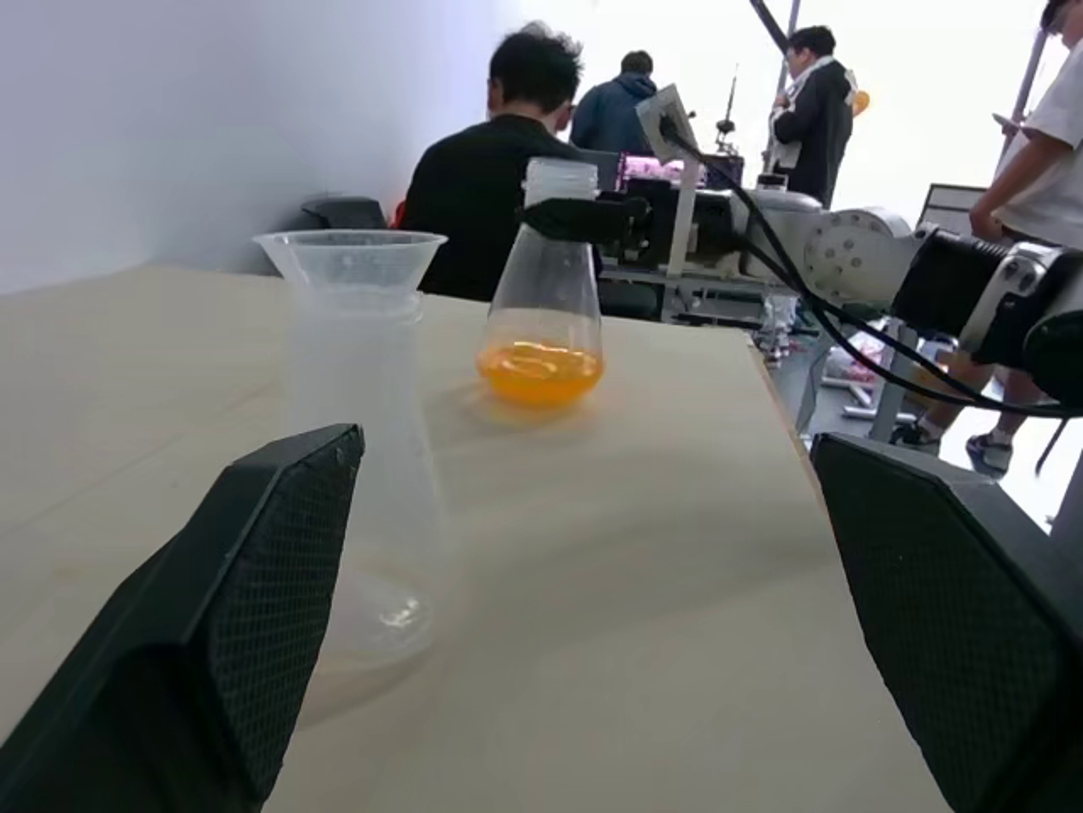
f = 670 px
What size is the orange liquid along its longest edge?
(a) 14.1 cm (b) 24.9 cm (c) 8.0 cm (d) 43.9 cm
c
depth of the orange liquid
(a) 14.3 cm (b) 45.1 cm (c) 80.0 cm (d) 25.4 cm
b
